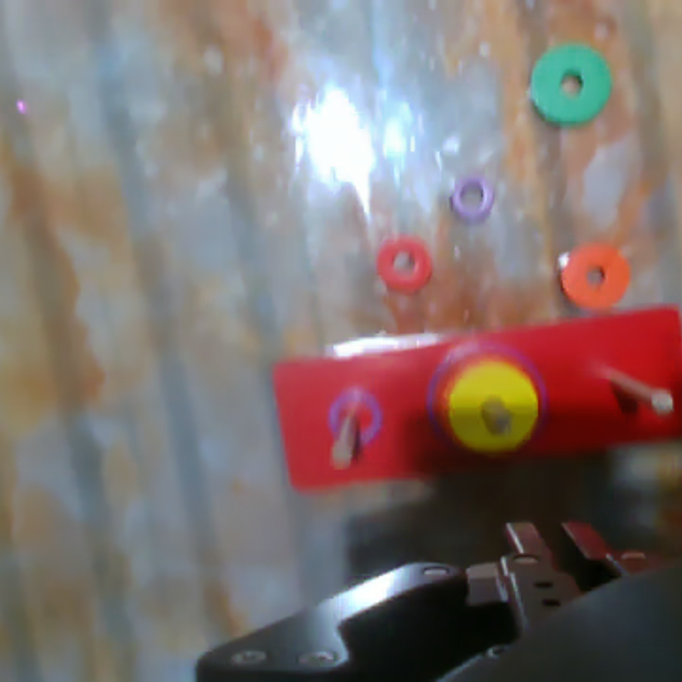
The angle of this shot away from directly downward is 7 degrees.
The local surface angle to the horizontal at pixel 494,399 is 8 degrees.
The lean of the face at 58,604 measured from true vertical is 90 degrees.
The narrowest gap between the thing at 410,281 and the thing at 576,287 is 5.9 centimeters.
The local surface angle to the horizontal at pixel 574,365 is 2 degrees.
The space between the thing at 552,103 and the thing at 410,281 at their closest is 7.6 centimeters.
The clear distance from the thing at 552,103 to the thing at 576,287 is 5.1 centimeters.
